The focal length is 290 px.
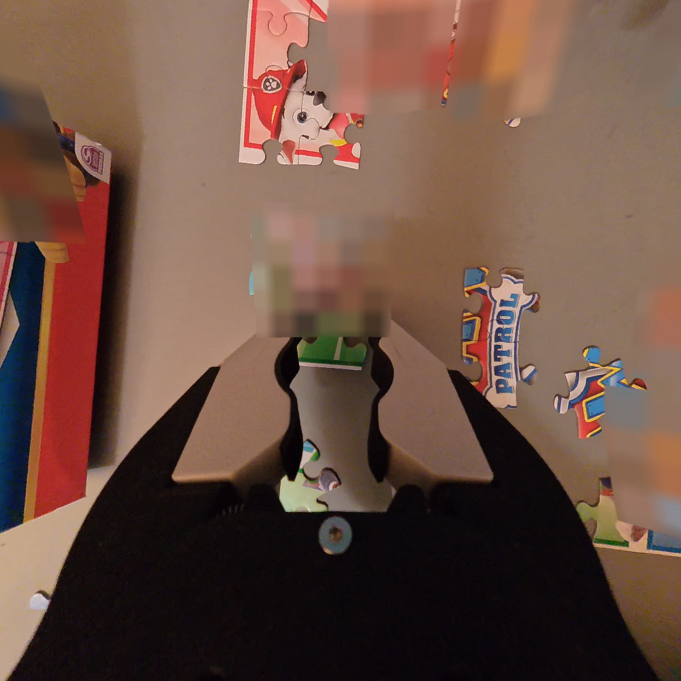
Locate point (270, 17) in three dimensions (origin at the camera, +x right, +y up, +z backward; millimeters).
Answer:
(-38, 176, -155)

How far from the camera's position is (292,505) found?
0.166 metres

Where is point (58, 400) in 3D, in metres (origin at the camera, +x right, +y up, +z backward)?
(-0.133, -0.028, -0.134)

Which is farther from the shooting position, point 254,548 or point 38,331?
point 38,331

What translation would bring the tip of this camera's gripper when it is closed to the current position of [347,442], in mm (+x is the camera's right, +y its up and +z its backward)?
(4, -73, -12)

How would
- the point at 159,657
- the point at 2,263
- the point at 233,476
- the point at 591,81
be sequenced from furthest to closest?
the point at 591,81, the point at 2,263, the point at 233,476, the point at 159,657

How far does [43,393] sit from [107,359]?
0.120ft

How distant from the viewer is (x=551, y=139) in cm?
15.7

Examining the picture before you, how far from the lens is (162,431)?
7.3cm

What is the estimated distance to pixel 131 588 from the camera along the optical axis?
4.4cm

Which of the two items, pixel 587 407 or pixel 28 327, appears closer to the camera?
pixel 28 327

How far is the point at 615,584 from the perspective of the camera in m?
0.165

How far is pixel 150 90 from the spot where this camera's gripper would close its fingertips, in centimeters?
16.2

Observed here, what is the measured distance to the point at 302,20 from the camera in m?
0.155

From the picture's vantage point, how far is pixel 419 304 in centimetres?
16.1

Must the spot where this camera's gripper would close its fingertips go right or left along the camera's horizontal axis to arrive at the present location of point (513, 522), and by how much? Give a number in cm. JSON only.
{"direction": "right", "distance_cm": 3.4}

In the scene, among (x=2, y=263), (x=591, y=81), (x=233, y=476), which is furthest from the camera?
(x=591, y=81)

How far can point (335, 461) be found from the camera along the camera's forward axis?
0.165 m

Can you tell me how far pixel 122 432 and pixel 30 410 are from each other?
0.046 m

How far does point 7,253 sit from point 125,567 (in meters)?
0.137

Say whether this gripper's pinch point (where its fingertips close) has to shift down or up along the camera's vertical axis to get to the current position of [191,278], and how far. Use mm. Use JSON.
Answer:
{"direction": "up", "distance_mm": 21}

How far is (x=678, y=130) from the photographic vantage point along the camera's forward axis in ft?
0.511

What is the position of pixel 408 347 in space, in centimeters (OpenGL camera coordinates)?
(2.5, -0.3, -10.5)

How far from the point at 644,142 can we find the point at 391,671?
0.822 feet

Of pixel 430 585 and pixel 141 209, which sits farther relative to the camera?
pixel 141 209

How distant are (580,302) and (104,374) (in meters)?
0.273

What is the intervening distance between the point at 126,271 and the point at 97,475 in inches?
4.68
